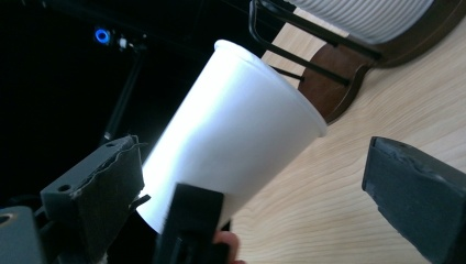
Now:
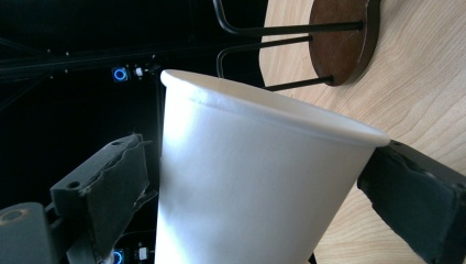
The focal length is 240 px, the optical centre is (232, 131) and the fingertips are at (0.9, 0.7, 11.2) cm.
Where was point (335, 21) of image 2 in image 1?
[331, 71]
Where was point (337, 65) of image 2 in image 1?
[317, 107]
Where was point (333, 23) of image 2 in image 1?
[329, 71]
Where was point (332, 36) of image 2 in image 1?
[321, 83]
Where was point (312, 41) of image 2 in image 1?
[303, 81]
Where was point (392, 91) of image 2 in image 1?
[352, 140]
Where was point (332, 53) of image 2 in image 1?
[316, 96]
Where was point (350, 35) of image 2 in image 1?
[336, 87]
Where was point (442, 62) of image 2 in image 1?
[392, 129]
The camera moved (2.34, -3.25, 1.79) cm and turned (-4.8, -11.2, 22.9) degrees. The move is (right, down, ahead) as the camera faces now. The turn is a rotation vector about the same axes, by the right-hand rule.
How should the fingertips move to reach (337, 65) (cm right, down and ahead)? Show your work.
Same point in image 1: (317, 107)
Lens distortion: small
Without the rotation = (317, 107) rotated by (4.8, 11.2, -22.9) degrees = (353, 39)
Shift in y = 39 - 65 = -26 px
Pixels from centre = 39 - 131 = -92 px
Depth = (focal length * move down - pixels from centre * move ahead) / shift = (240 * (-3.25) - (-92) * 1.79) / (-26) = (-780 - (-164.68)) / (-26) = -615.32 / (-26) = 23.7 cm
Right of the camera ~ 10.5 cm
Down from the camera ~ -6.6 cm
From the fingertips = (right, down, depth) - fingertips = (10.5, -6.6, 23.7) - (0.9, 0.7, 11.2) = (9.6, -7.3, 12.5) cm
Is that point where the fingertips would close? no
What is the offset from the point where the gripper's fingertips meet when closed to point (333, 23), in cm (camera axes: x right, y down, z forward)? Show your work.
Same point in image 1: (329, 71)
Lens distortion: small
Without the rotation = (329, 71) rotated by (4.8, 11.2, -22.9) degrees = (351, -5)
Shift in y = -5 - 23 = -28 px
Pixels from centre = -5 - 131 = -136 px
Depth = (focal length * move down - pixels from centre * move ahead) / shift = (240 * (-3.25) - (-136) * 1.79) / (-28) = (-780 - (-243.44)) / (-28) = -536.56 / (-28) = 19.2 cm
Right of the camera = (x - centre x) * depth / focal length = (333 - 232) * 19.2 / 240 = 8.1 cm
Down from the camera = (y - centre y) * depth / focal length = (23 - 131) * 19.2 / 240 = -8.6 cm
From the fingertips = (right, down, depth) - fingertips = (8.1, -8.6, 19.2) - (0.9, 0.7, 11.2) = (7.2, -9.3, 8.0) cm
Is that point where the fingertips would close? no
